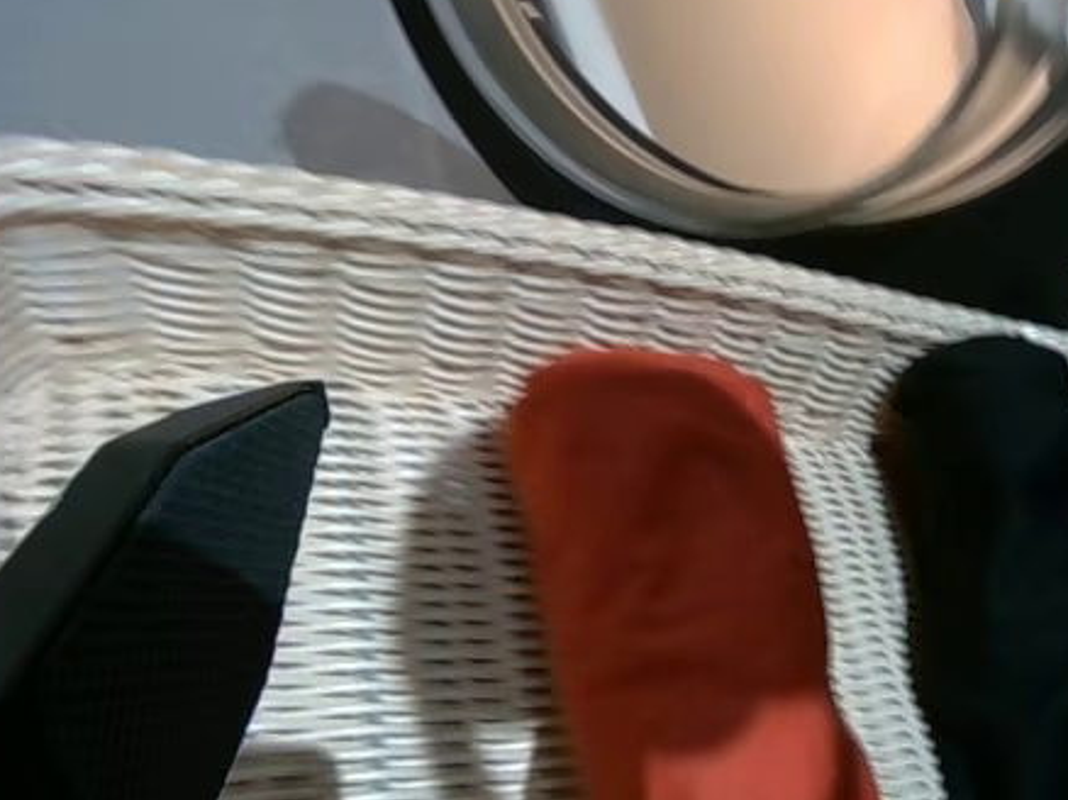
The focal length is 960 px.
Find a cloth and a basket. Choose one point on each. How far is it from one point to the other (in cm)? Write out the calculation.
Cloth: at (722, 771), depth: about 22.0 cm
Basket: at (52, 296), depth: about 21.5 cm
Gap across the image: about 18.7 cm
Depth gap = 22.0 - 21.5 = 0.5 cm
Distance = sqrt(gap across the image^2 + depth gap^2) = sqrt(18.7^2 + 0.5^2) = 18.7 cm
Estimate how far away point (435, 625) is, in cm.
24.6
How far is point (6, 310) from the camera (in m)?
0.21
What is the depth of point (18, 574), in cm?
6.9
